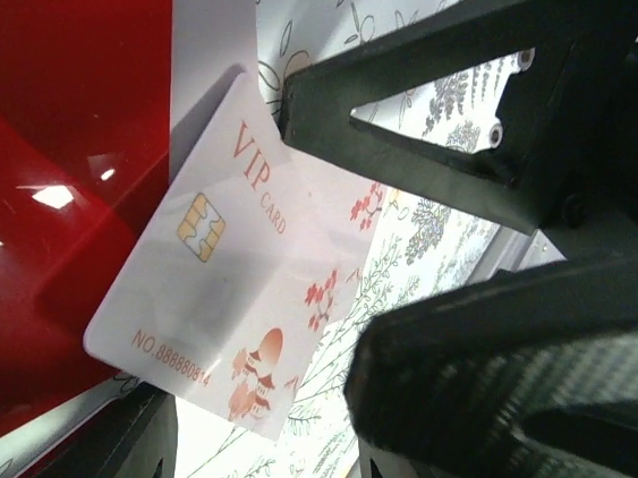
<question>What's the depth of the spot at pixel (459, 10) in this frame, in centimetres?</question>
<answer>9.6</answer>
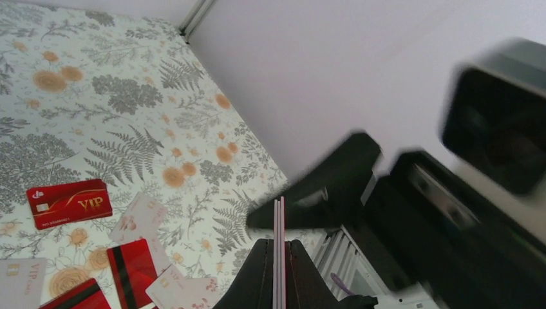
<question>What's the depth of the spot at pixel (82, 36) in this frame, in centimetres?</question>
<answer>51.7</answer>
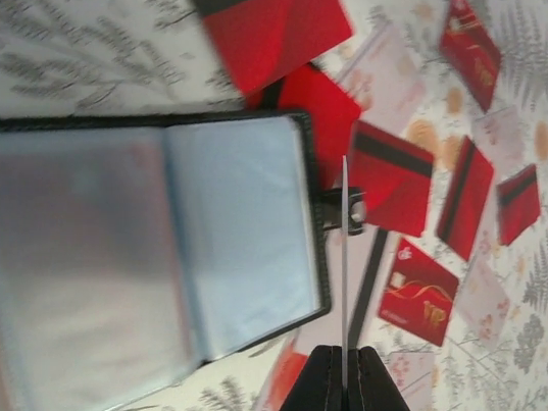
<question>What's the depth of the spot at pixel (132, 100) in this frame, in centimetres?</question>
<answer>17.4</answer>
